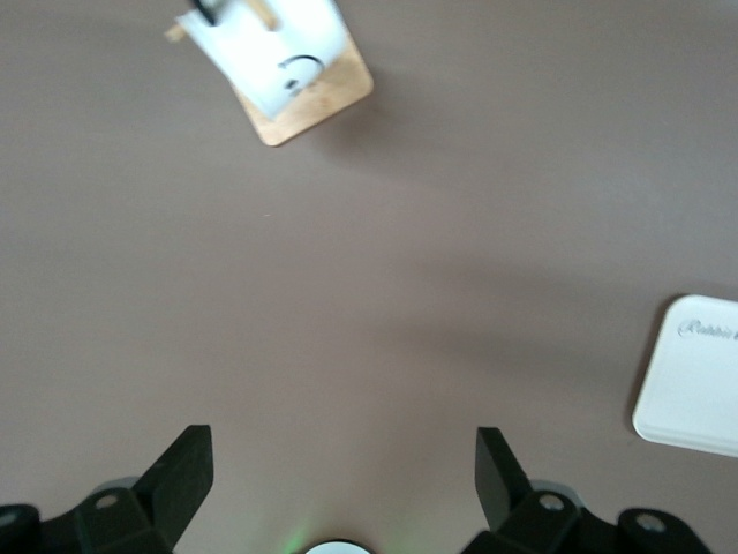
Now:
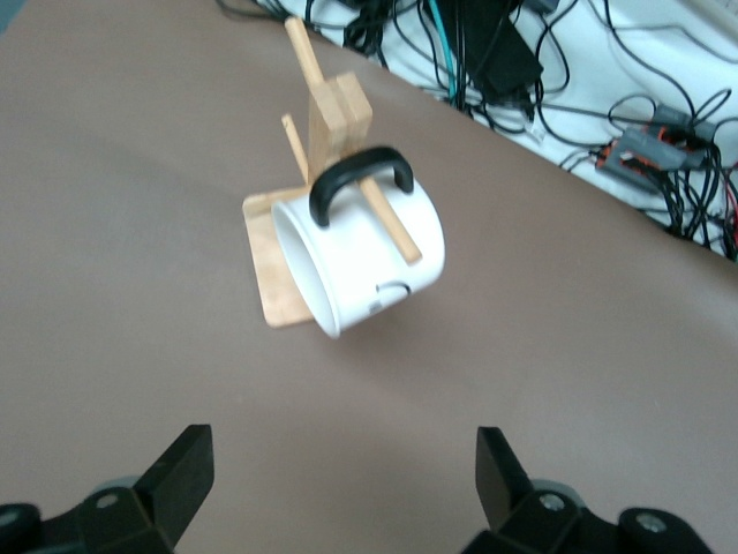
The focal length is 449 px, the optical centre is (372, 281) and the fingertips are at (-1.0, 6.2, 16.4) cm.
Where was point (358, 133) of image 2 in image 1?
out of view
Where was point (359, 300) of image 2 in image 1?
[272, 84]
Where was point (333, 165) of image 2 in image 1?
out of view
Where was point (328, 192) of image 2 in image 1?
out of view
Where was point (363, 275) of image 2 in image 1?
[262, 58]
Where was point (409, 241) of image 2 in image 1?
[263, 7]
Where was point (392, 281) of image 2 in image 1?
[293, 56]
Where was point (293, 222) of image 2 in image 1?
[192, 30]
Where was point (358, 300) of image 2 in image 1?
[271, 84]
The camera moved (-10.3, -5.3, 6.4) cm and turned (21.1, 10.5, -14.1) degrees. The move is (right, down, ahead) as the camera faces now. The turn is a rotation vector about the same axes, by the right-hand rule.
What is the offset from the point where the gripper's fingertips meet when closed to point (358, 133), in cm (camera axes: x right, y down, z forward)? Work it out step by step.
In image 1: out of view, so can't triangulate
Depth: about 23.5 cm
Right of the camera = (x - centre x) * depth / focal length = (358 - 372) * 23.5 / 449 = -0.7 cm
Down from the camera = (y - centre y) * depth / focal length = (133 - 281) * 23.5 / 449 = -7.7 cm
From the fingertips = (right, down, depth) - fingertips = (-0.7, -7.7, 23.5) - (-1.0, 6.2, 16.4) = (0.3, -13.9, 7.1) cm
Between the fingers? no
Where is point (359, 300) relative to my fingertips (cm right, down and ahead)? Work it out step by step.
In image 1: (272, 84)
Lens distortion: small
With the camera's turn undone = (272, 84) rotated by (-21.1, -10.5, 14.1) degrees = (225, 228)
Parallax in x = 225 - 359 = -134 px
Pixels from centre = 225 - 372 = -147 px
Depth = (focal length * move right - pixels from centre * move ahead) / parallax = (449 * (-10.3) - (-147) * 6.4) / (-134) = (-4624.7 - (-940.8)) / (-134) = -3683.9 / (-134) = 27.5 cm
Right of the camera = (x - centre x) * depth / focal length = (359 - 372) * 27.5 / 449 = -0.8 cm
Down from the camera = (y - centre y) * depth / focal length = (300 - 281) * 27.5 / 449 = 1.2 cm
From the fingertips = (right, down, depth) - fingertips = (-0.8, 1.2, 27.5) - (-1.0, 6.2, 16.4) = (0.2, -5.0, 11.1) cm
Between the fingers? no
